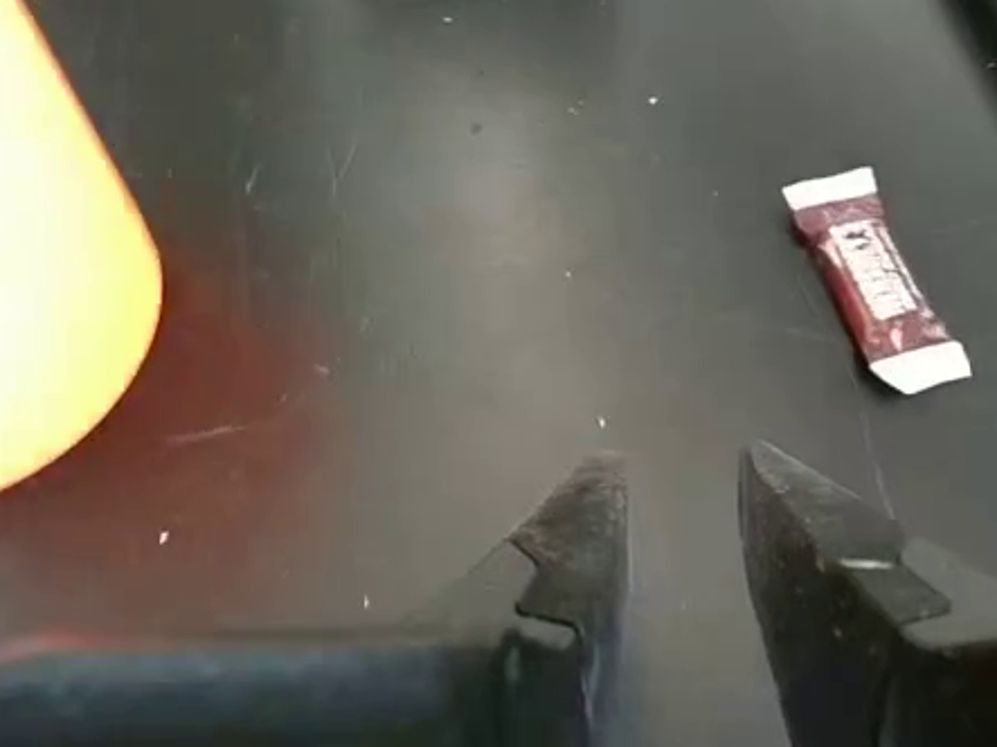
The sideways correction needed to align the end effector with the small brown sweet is 3 inches right.
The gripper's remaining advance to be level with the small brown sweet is 5 inches.
